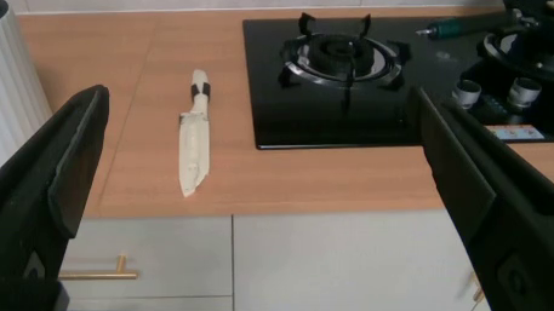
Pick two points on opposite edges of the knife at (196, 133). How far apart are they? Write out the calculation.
Real size ≈ 3.9 cm
Edge pixels: (179, 133), (208, 133)
Size in pixels = 208 − 179 = 29 px
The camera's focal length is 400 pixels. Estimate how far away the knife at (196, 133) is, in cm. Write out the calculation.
Distance = focal length × real size / size in pixels = 400 × 3.9 / 29 = 53.8 cm
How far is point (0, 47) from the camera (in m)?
0.42
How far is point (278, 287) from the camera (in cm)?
58.0
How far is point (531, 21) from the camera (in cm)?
62.7
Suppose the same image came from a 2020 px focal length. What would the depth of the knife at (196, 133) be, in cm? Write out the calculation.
Distance = focal length × real size / size in pixels = 2020 × 3.9 / 29 = 271.7 cm
